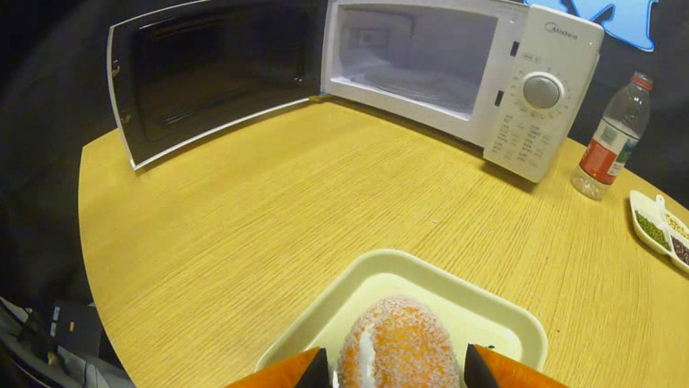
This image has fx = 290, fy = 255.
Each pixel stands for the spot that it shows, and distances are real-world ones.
Find the distance between the spot at x=419, y=89 and the spot at x=361, y=245. No need to be exact. Write numbers in words. -> three hundred fifteen millimetres
Based on this photo, what's the distance between the spot at x=241, y=350 and the spot at x=582, y=60? No need to be exact. Write numbers in words. -> three hundred ninety-nine millimetres
closer to camera: the spot at x=419, y=89 or the spot at x=241, y=350? -> the spot at x=241, y=350
Which of the spot at x=157, y=171 and the spot at x=361, y=245 is at the front, depth-wise? -> the spot at x=361, y=245
Tell me if the spot at x=499, y=386 is nearer to the camera than 200 millimetres. Return a boolean. -> true
Is the spot at x=582, y=60 out past 340 millimetres from the camera? Return a boolean. -> false
How far into the scene is the spot at x=284, y=247, counting from the camera? No need to be exact. Write numbers in words. -> two hundred twenty-seven millimetres
